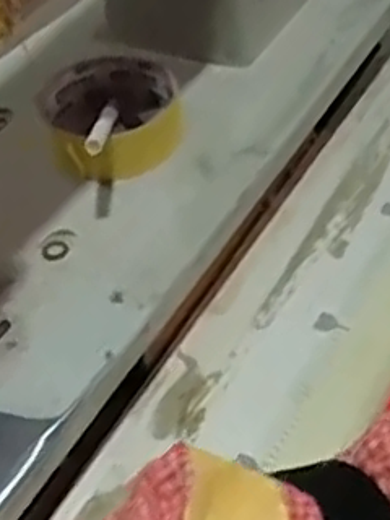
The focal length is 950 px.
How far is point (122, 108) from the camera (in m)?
0.534
